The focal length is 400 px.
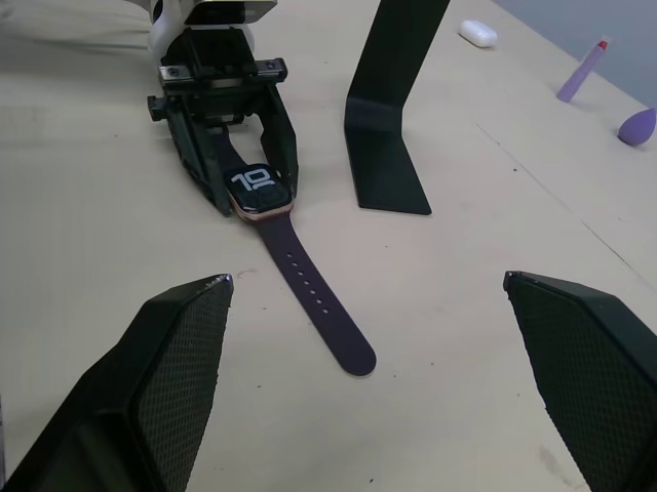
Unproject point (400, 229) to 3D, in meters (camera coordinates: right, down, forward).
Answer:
(0.050, -0.010, 0.272)

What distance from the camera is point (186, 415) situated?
0.071 meters

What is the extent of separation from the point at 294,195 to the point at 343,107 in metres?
0.149

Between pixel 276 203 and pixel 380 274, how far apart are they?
0.242 feet

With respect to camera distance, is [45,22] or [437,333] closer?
[437,333]

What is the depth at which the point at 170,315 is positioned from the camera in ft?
0.234

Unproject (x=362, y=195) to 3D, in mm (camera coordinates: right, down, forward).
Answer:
(25, -34, 278)

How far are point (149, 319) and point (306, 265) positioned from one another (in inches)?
6.18

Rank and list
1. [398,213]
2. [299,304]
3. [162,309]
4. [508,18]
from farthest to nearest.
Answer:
[508,18], [398,213], [299,304], [162,309]

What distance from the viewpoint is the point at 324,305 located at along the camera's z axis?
21.3 centimetres

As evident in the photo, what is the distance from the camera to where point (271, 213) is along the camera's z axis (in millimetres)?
232

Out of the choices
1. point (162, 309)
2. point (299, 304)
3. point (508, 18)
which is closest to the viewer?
point (162, 309)

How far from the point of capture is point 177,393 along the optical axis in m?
0.068

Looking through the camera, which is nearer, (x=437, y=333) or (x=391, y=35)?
(x=437, y=333)

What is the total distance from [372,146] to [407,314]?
0.153 metres

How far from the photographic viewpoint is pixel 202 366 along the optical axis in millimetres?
81

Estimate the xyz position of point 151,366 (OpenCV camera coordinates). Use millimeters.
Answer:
(-27, 19, 61)

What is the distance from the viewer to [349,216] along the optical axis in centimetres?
26.5

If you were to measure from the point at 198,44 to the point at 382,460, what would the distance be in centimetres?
24.3

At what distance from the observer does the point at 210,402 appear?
85 millimetres

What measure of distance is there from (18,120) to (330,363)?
0.237 m

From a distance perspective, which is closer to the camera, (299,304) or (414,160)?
(299,304)

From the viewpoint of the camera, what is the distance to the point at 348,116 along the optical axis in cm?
33.2
